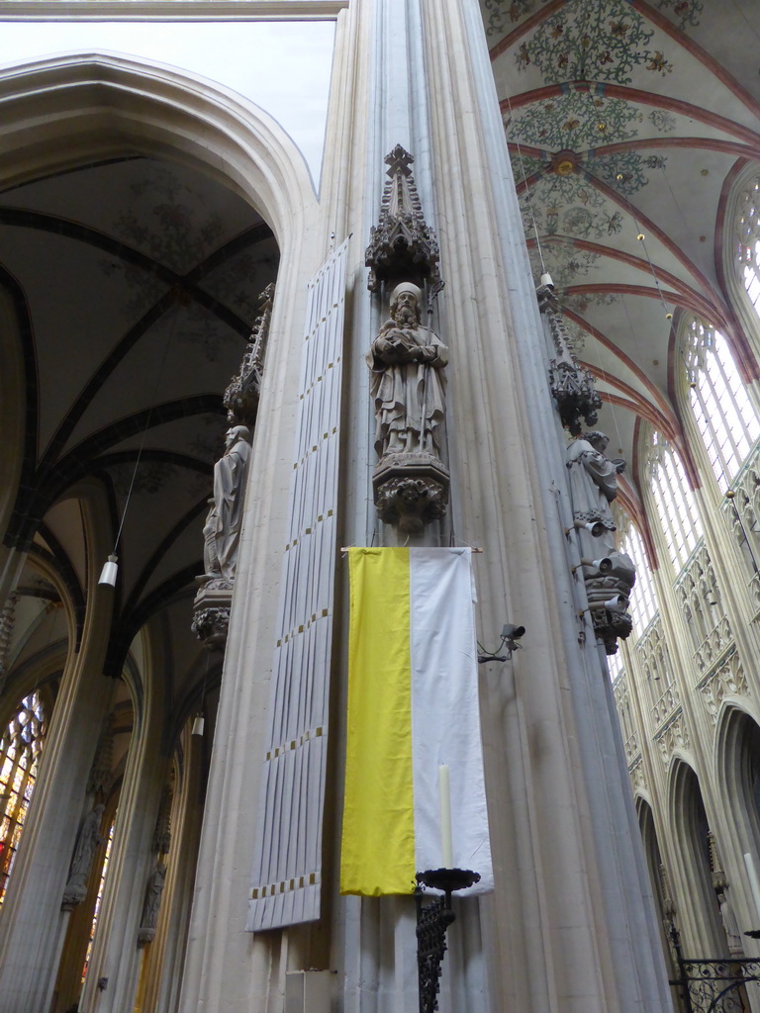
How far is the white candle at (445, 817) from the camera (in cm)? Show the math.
Endpoints: (442, 764), (447, 868)
Actual span ≈ 32.3 cm
Span in the image = sqrt((447 - 442)^2 + (868 - 764)^2) = 104 px
Focal length ≈ 800 px
Depth = focal length * actual span / span in the image = 800 * 32.3 / 104 = 248.5 cm
